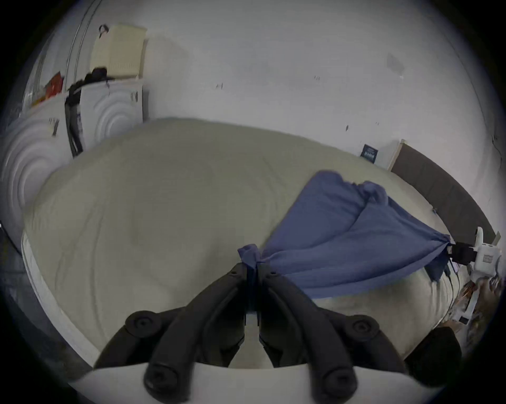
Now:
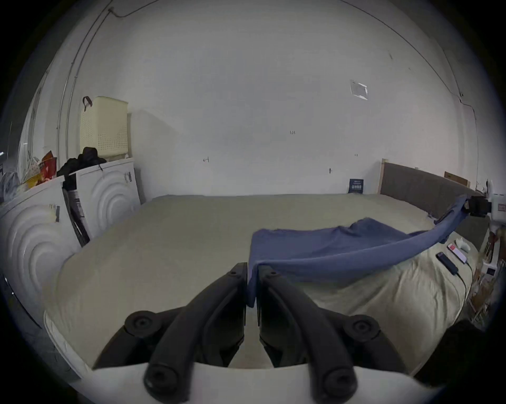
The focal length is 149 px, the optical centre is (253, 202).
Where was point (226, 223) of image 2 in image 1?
[227, 139]
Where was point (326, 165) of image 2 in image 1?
[344, 121]
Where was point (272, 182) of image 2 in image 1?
[284, 121]
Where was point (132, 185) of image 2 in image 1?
[138, 105]
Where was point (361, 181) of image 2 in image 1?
[375, 151]
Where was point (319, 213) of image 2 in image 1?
[327, 157]
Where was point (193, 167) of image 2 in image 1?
[205, 92]
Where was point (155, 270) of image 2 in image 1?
[138, 165]
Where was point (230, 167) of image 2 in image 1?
[243, 96]
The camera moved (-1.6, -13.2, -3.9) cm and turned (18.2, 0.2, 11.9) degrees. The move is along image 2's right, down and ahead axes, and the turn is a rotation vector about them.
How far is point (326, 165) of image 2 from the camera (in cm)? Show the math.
In image 1: (344, 121)
Lens distortion: too large to triangulate
Estimated depth ≈ 109.0 cm
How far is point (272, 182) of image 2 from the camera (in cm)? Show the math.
In image 1: (284, 121)
Lens distortion: too large to triangulate
Estimated depth ≈ 111.8 cm
